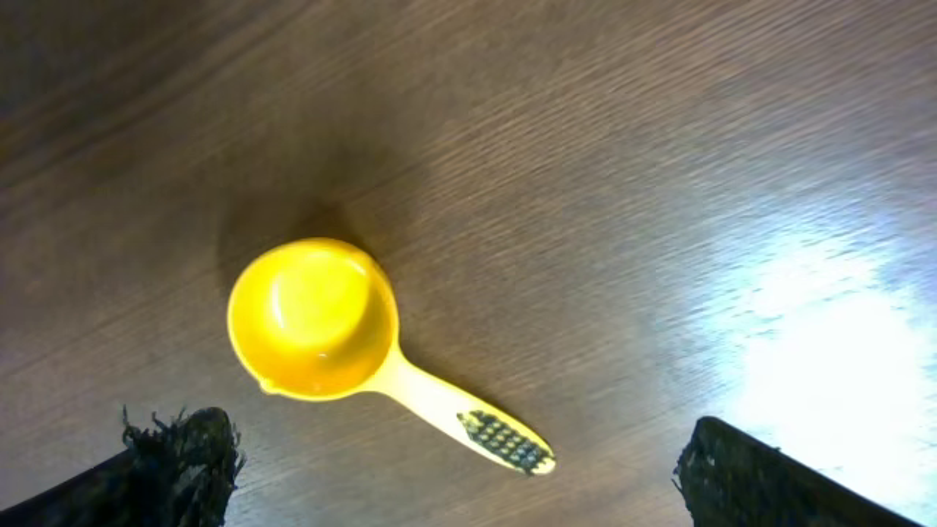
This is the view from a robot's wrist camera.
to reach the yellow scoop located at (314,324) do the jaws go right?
nope

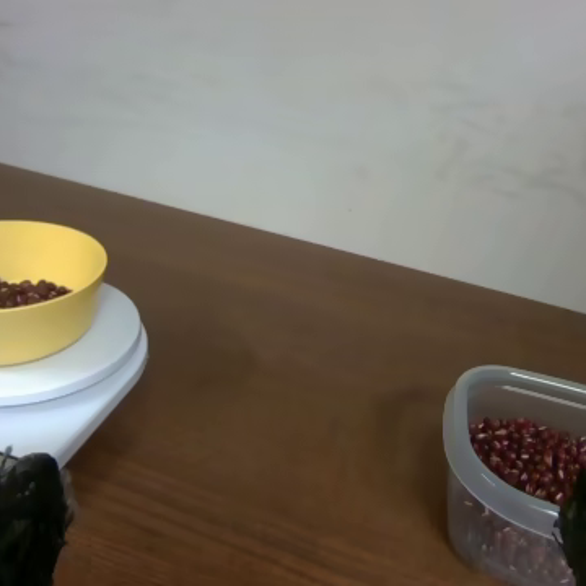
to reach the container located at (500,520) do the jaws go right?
yep

